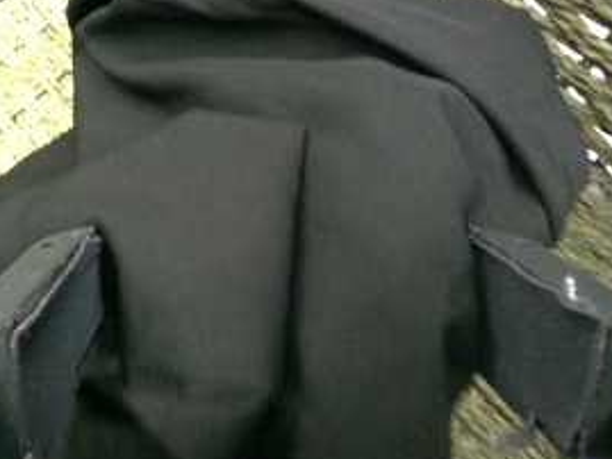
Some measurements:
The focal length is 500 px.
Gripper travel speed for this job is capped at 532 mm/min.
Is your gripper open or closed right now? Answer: Your gripper is open, with its two fingers spread apart.
how far the spot at pixel (237, 266) from the black garment located at (294, 230)
Give it in centimetres. Reply in plain English. Answer: Around 1.4 cm, point to point.
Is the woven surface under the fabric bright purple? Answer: No, it's yellowish-green.
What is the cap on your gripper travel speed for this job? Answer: 532 mm/min
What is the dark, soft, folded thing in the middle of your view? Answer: A piece of black fabric.
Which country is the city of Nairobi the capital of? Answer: Nairobi is the capital of Kenya.
Can you tell how far the black garment located at (294, 230) is from the camera (centimetres)? Reply in plain English. Answer: It's about 9.9 cm away.
